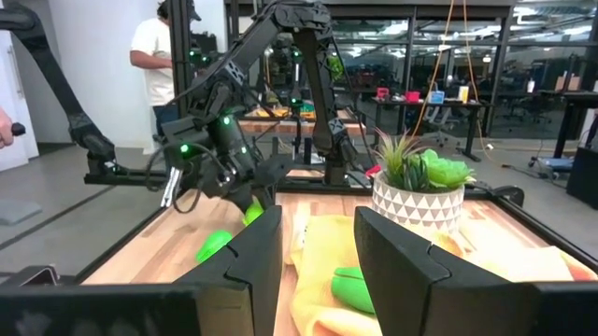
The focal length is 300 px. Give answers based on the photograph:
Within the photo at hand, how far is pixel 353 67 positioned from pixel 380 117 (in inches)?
32.67

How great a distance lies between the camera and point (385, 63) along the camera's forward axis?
3956 millimetres

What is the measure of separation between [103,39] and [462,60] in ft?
14.22

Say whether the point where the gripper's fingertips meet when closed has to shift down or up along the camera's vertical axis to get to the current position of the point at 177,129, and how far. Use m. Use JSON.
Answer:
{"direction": "up", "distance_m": 0.077}

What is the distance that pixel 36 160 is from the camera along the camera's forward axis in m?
3.92

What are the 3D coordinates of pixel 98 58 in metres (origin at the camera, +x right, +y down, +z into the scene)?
(-2.344, -1.286, 3.574)

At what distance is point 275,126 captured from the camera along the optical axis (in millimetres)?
1704

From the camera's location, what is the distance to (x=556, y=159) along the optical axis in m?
3.29

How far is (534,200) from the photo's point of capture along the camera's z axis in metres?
2.63

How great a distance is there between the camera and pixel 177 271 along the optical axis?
443 millimetres

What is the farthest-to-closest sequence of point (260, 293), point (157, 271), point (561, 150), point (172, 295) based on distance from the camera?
point (561, 150), point (157, 271), point (260, 293), point (172, 295)

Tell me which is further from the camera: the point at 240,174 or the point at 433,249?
the point at 240,174

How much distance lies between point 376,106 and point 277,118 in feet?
7.44

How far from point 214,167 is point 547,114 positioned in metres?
4.69

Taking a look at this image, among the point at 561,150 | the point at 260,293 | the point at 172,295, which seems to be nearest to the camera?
the point at 172,295

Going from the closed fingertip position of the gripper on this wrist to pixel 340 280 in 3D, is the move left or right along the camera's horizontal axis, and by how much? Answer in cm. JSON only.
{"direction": "right", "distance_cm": 4.2}

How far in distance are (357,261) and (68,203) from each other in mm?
3076

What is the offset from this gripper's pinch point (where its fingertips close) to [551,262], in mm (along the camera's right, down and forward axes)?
(262, 84, 212)

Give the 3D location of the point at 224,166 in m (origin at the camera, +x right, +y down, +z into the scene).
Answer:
(-0.118, 0.000, 0.501)

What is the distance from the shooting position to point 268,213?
0.318ft

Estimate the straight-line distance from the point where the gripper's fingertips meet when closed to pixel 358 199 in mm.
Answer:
617

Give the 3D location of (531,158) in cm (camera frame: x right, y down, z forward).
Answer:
(277.4, -10.1, 356.2)

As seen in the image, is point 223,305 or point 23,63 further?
point 23,63

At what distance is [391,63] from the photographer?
3.95 metres

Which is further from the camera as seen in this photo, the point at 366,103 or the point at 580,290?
the point at 366,103

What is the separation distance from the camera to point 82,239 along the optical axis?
2.08 m

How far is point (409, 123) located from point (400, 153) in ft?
11.37
